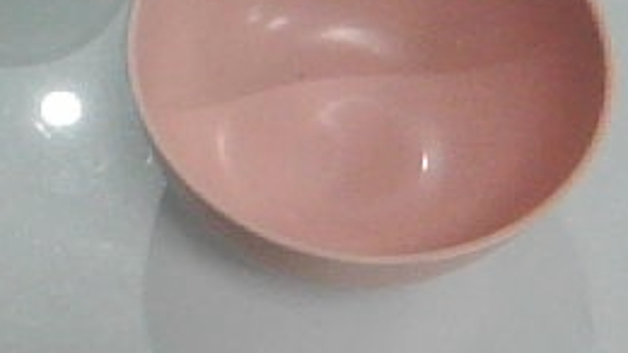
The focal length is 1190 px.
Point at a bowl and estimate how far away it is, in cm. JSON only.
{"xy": [370, 56], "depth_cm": 37.7}
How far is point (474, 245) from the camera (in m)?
0.303
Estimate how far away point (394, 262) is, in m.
0.302
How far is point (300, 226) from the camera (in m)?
0.360
